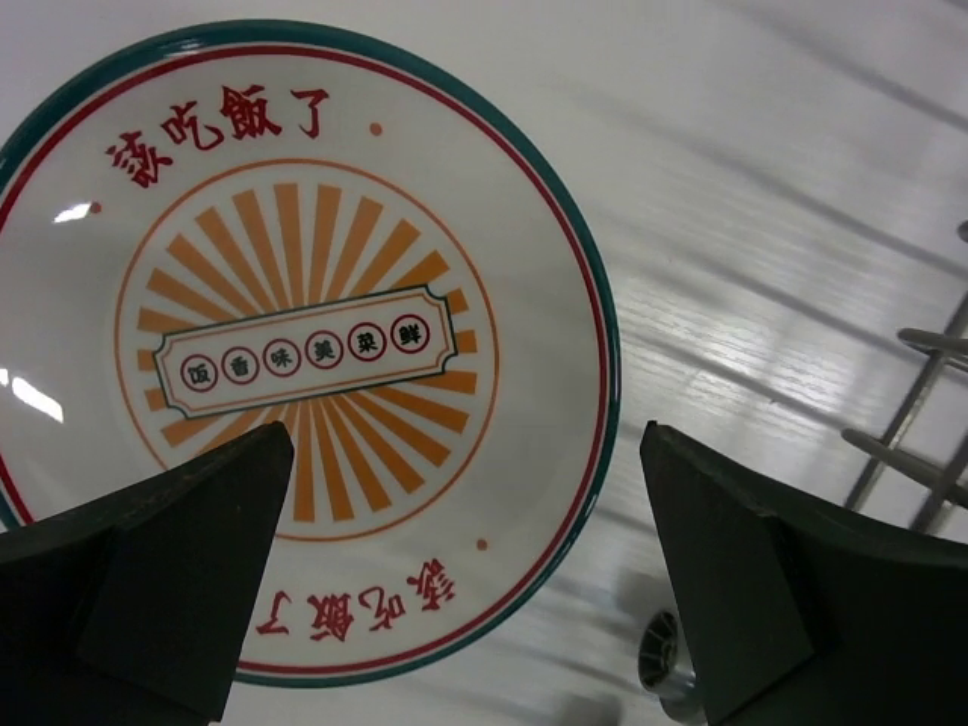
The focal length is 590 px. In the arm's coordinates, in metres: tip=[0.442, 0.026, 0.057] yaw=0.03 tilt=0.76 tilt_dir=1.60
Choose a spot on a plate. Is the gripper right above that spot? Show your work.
Plate: pixel (266, 220)
Going straight down, the gripper lands at: (467, 407)
Error right in the image ≈ -0.061 m
Error up in the image ≈ 0.060 m
Image right, in the arm's axes = (cos(yaw), sin(yaw)) = (cos(0.03), sin(0.03)) = (1.000, 0.030)
Image up, in the arm's axes = (-sin(yaw), cos(yaw)) = (-0.030, 1.000)
Move = error right * image right + error up * image up = -0.061 * (1.000, 0.030) + 0.060 * (-0.030, 1.000) = (-0.063, 0.058) m
New position = tip + move = (0.442, 0.026) + (-0.063, 0.058) = (0.379, 0.084) m
Length of the move = sqrt((-0.063)^2 + 0.058^2) = 0.086 m
Lined up (within 0.02 m)? 0.086 >= 0.02, so no
